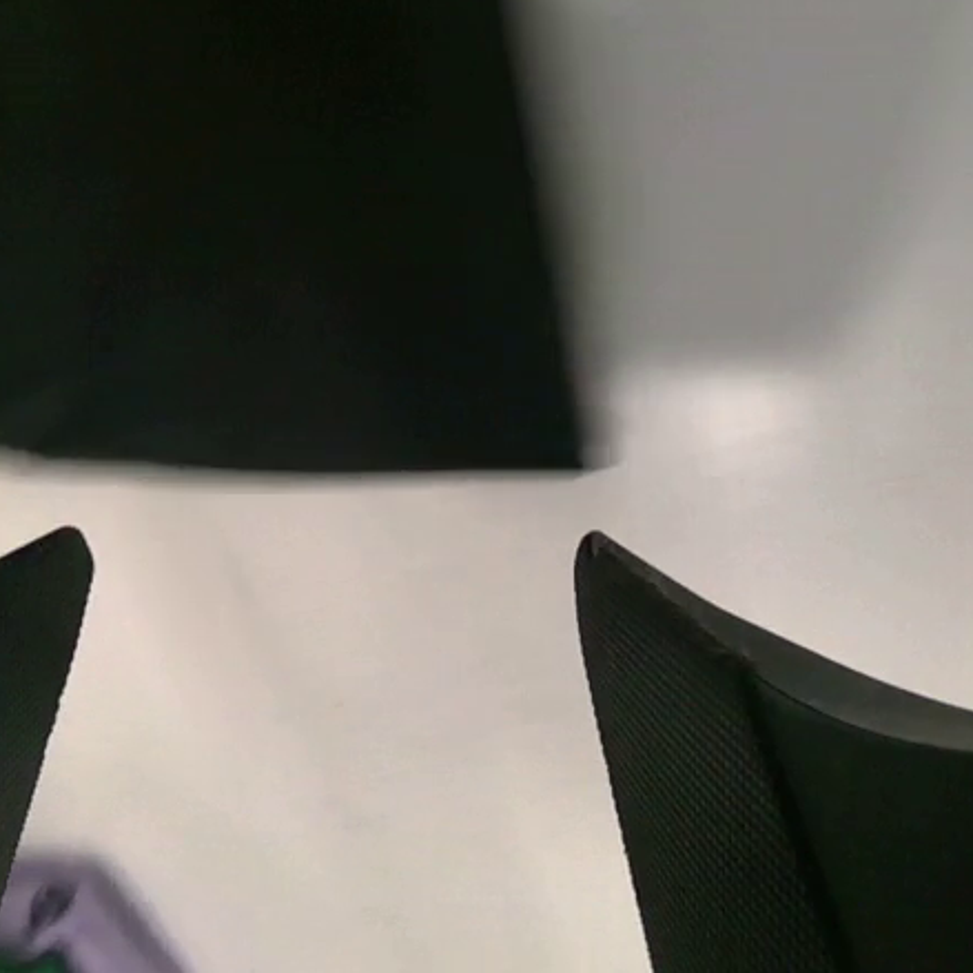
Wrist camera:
Query: Tell me the sideways offset of the dark cloth located at 87,185 relative to the end effector. Use centimetres.
Result: It's 5.6 cm to the left.
Query: How far is the dark cloth located at 87,185 in front of your fingers, counting only the direction they point (centimetres)?
Result: Looks like 8.5 cm.
